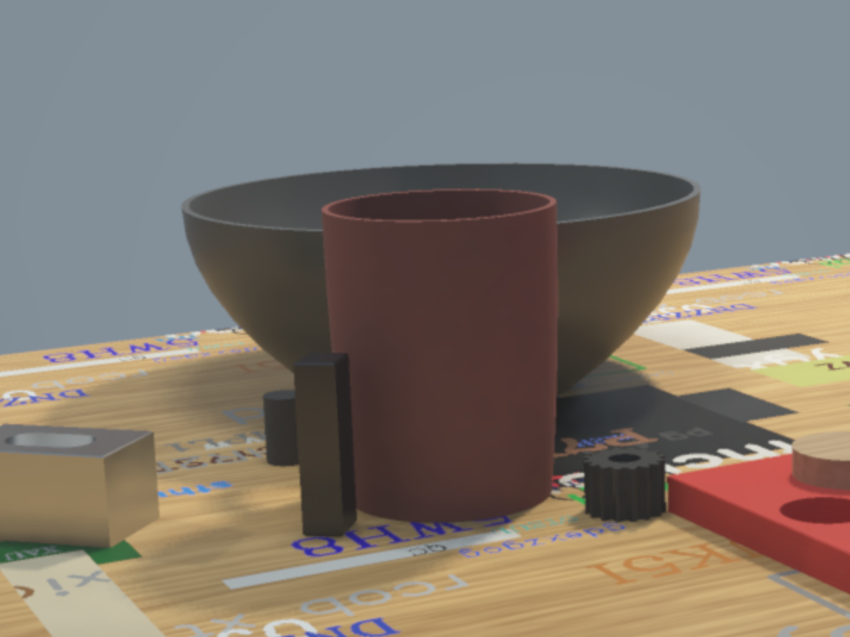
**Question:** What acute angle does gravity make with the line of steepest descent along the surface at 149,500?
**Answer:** 0°.

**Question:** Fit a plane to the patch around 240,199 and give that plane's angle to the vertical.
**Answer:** 5°.

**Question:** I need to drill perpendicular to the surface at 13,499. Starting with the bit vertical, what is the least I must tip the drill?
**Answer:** 90°.

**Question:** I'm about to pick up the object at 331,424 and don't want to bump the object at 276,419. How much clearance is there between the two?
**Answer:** 0.080 m.

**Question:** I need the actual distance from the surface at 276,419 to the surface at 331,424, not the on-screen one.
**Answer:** 0.106 m.

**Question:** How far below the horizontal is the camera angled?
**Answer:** 11°.

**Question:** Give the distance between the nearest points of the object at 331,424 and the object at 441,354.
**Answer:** 0.005 m.

